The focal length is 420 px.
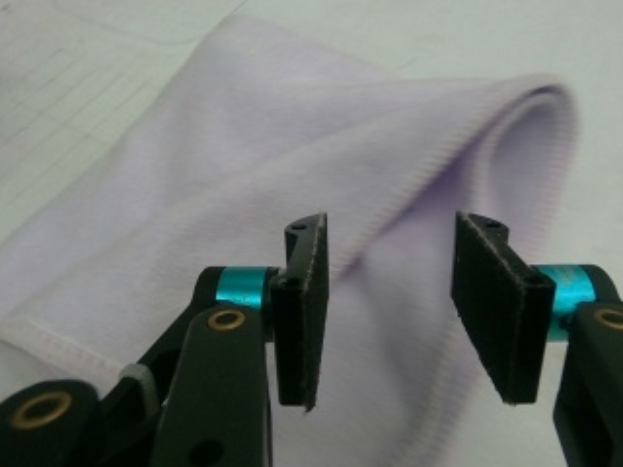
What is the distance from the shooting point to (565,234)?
0.178 meters

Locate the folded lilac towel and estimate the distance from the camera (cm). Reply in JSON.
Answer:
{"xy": [228, 183], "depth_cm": 19.6}

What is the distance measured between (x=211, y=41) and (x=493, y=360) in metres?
0.253

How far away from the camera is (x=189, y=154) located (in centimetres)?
21.9

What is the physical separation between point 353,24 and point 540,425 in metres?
0.248

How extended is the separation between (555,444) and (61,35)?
14.44 inches

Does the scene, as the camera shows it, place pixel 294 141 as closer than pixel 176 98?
Yes

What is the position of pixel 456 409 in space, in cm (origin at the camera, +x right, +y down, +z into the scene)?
(5.3, 6.4, 15.0)

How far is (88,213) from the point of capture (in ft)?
0.704

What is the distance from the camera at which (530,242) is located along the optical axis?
17.9 centimetres

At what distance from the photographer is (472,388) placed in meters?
0.152

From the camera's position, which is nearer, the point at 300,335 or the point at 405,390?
the point at 300,335

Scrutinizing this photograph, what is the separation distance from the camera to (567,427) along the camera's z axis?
67mm

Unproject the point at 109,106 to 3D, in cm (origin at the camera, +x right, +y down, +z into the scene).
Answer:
(-11.8, -7.5, 25.8)

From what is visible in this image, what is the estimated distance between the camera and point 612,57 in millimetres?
231

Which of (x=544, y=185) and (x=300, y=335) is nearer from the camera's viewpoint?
(x=300, y=335)

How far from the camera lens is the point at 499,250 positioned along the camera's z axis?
8.0 centimetres

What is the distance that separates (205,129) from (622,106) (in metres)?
0.222
